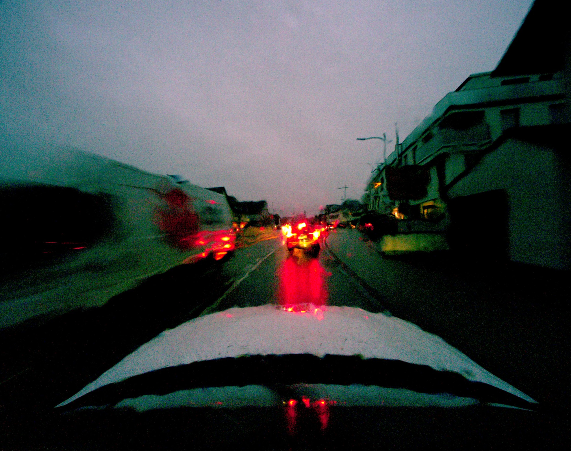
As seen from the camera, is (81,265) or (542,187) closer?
(81,265)

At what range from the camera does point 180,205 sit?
446 cm

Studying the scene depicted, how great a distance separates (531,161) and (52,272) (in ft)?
32.4

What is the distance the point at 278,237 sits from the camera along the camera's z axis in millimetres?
11514

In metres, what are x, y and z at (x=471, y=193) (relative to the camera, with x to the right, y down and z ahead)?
(6.72, -1.10, 7.86)

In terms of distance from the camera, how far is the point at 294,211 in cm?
1122

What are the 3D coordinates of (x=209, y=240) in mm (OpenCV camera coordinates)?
(-2082, 423, 5536)

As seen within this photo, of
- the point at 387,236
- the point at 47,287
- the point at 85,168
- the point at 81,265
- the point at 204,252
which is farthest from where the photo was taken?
the point at 387,236

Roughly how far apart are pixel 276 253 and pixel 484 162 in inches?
368

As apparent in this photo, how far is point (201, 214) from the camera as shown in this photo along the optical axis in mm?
5319

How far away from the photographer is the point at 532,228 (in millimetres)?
5842

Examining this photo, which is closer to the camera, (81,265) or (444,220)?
(81,265)

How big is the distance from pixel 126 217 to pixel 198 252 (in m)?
1.81

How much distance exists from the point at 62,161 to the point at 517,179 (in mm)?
10346

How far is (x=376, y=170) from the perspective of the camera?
33.5 feet

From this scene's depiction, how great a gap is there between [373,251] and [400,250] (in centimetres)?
142

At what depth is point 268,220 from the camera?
2342 inches

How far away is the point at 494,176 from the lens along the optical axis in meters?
6.93

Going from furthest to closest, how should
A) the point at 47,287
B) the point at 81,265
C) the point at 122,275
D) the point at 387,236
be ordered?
the point at 387,236 → the point at 122,275 → the point at 81,265 → the point at 47,287

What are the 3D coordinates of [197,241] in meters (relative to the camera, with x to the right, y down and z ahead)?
(-2.14, 0.39, 4.93)

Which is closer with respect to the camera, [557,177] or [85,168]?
[85,168]

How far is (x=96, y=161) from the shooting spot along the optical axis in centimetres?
310

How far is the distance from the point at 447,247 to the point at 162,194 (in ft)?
34.8
